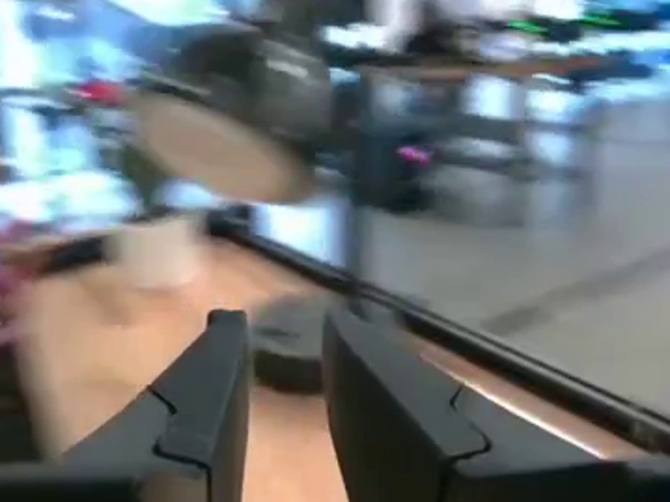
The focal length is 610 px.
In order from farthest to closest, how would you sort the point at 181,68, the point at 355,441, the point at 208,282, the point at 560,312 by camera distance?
1. the point at 560,312
2. the point at 208,282
3. the point at 181,68
4. the point at 355,441

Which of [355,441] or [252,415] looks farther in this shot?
[252,415]

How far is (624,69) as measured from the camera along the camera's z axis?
3980 millimetres

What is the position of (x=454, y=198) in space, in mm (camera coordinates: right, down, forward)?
(705, -318, 3856)

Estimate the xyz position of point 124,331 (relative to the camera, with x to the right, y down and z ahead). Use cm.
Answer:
(-19.9, 7.6, 55.4)

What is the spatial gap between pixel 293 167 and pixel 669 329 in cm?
244.7

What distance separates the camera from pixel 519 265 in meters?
2.962

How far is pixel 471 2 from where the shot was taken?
12.733 feet

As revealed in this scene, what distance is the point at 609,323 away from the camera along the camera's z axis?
2.475 meters

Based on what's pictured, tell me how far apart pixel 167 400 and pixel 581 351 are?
240.7cm

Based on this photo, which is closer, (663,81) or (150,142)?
(150,142)

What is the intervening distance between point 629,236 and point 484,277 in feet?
2.908

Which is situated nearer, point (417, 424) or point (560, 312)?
point (417, 424)

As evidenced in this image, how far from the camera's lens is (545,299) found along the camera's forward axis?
8.750 ft

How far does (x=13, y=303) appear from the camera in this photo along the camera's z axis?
1.078 ft

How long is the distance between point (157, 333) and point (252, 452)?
20.3 cm

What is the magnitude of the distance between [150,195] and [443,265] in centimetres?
245.8

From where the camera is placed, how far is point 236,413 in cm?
7.3

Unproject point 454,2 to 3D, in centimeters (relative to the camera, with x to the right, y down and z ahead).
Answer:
(72.0, -153.2, 388.5)

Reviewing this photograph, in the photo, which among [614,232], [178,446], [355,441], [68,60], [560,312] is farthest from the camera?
[68,60]

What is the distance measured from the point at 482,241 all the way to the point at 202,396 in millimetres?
3284

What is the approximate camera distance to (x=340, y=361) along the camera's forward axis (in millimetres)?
101

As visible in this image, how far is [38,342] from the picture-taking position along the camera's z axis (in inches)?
20.96
